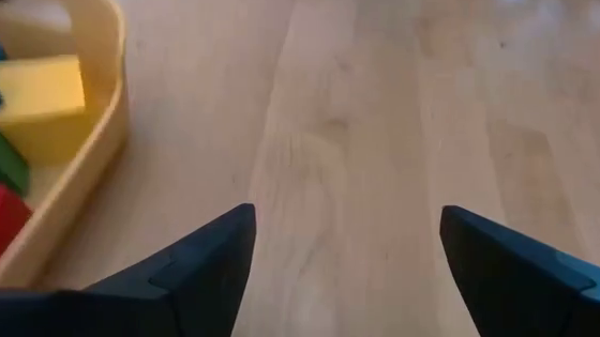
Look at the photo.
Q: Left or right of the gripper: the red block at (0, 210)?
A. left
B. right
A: A. left
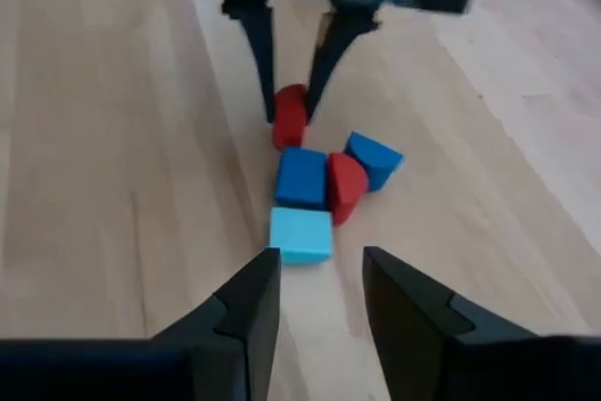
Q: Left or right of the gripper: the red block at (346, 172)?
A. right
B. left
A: A. right
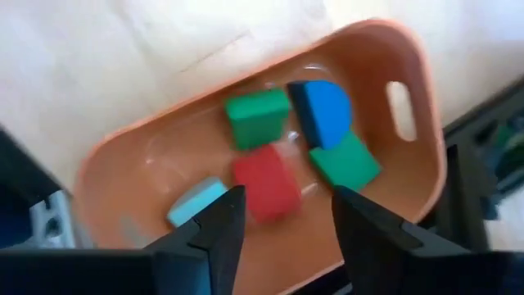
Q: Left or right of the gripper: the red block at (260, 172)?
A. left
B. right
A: A. left
